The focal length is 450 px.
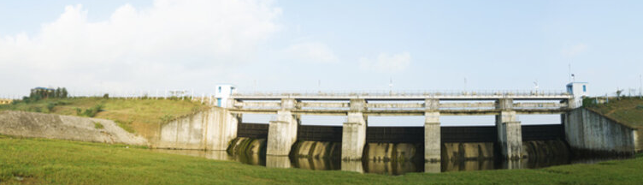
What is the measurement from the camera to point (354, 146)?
57.8m

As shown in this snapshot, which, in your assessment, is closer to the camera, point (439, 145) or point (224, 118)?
point (439, 145)

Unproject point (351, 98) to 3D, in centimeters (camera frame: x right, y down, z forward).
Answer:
(443, 79, 6127)

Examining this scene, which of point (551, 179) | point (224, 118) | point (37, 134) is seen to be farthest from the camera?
point (224, 118)

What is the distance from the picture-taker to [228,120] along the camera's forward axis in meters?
68.7

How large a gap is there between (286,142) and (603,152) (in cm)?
4015

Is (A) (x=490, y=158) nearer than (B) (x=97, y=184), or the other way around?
(B) (x=97, y=184)

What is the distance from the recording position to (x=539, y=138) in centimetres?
5824

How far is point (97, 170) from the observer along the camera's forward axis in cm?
2332

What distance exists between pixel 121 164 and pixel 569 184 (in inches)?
997

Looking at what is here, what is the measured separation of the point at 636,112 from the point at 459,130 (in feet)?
73.9

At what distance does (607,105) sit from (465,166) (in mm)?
22497

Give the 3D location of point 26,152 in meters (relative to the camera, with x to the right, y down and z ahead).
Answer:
(-16.00, 3.40, 28.49)

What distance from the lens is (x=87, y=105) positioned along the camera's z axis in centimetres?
7808

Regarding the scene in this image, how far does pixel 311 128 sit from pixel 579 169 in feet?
138

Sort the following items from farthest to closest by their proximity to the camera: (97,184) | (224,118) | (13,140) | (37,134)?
(224,118)
(37,134)
(13,140)
(97,184)

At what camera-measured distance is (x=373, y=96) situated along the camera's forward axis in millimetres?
61122

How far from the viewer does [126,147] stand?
52.6 metres

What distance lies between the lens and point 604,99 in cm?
5596

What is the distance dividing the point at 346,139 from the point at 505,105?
2143cm

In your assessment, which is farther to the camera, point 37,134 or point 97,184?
point 37,134

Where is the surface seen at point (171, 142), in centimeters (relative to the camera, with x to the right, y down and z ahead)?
(-1953, 681, 6521)

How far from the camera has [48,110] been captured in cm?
7386
